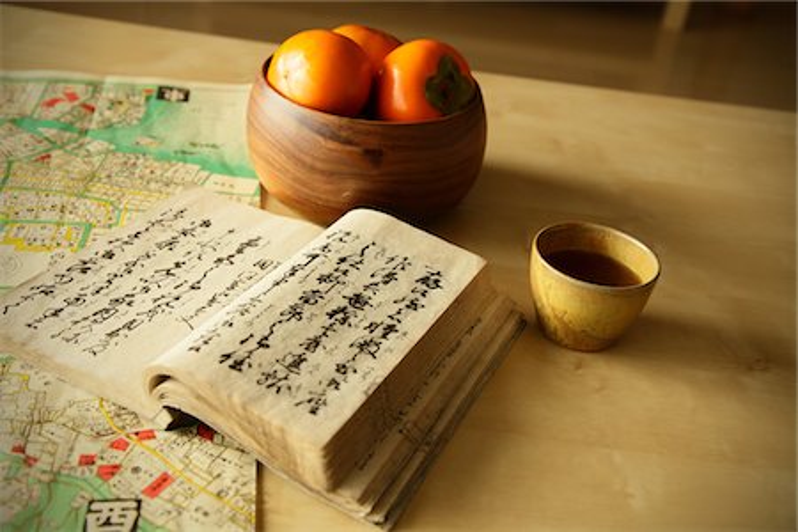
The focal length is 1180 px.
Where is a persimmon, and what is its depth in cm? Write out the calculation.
Pixel: (321, 71)
Edges: (272, 57), (369, 87)
Apparent size = √((369 - 272)² + (87 - 57)²) = 102 px
True size ≈ 7.4 cm
Distance = focal length · true size / apparent size = 1180 · 7.4 / 102 = 85.6 cm
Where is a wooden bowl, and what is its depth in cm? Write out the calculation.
Pixel: (362, 158)
Edges: (249, 148), (481, 167)
Apparent size = √((481 - 249)² + (167 - 148)²) = 233 px
True size ≈ 17.2 cm
Distance = focal length · true size / apparent size = 1180 · 17.2 / 233 = 87.1 cm
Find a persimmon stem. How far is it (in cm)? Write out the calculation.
Pixel: (449, 87)
Edges: (447, 55), (449, 114)
Apparent size = √((449 - 447)² + (114 - 55)²) = 59 px
True size ≈ 4.4 cm
Distance = focal length · true size / apparent size = 1180 · 4.4 / 59 = 88.0 cm
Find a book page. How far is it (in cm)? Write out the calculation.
Pixel: (321, 334)
Edges: (197, 415), (453, 245)
Apparent size = √((453 - 197)² + (415 - 245)²) = 307 px
True size ≈ 19.1 cm
Distance = focal length · true size / apparent size = 1180 · 19.1 / 307 = 73.4 cm
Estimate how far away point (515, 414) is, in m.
0.778
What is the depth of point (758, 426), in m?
0.797
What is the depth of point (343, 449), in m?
0.686
